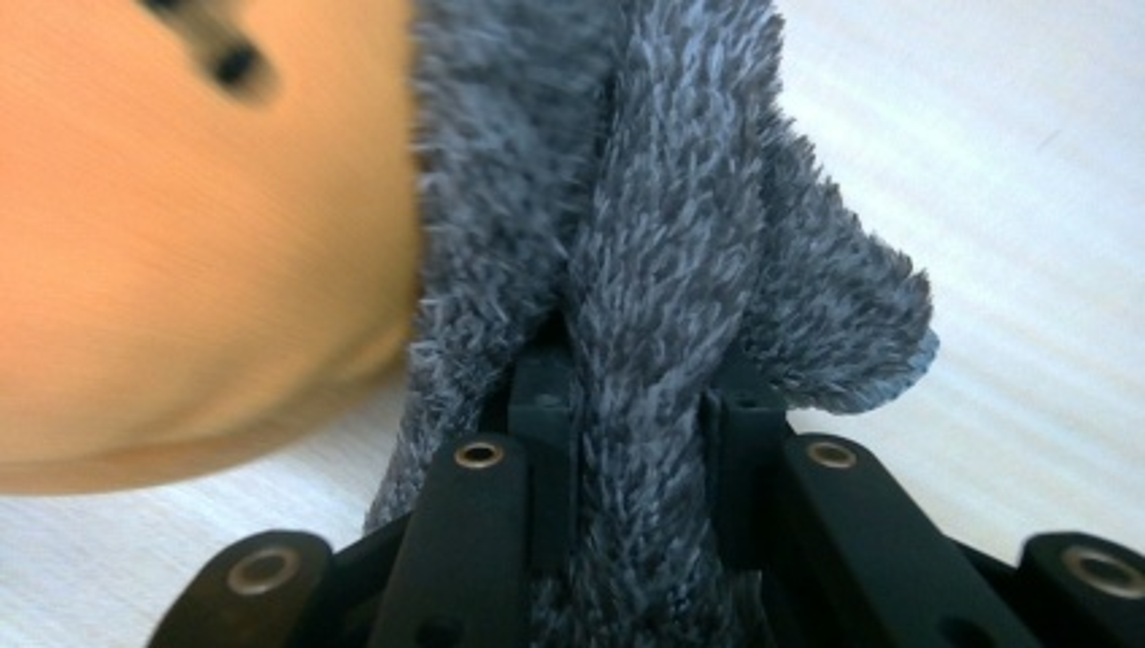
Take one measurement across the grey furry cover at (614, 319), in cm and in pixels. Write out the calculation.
Physical span ~ 8.4 cm
Endpoints: (423, 300), (936, 353)
Span in the image = sqrt((936 - 423)**2 + (353 - 300)**2) = 516 px
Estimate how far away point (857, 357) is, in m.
0.10
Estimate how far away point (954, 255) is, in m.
0.16
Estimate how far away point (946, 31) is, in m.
0.17
